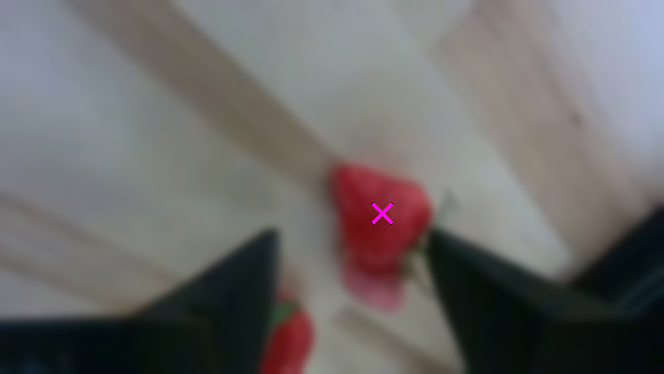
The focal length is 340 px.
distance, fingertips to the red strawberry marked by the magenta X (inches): 0.5
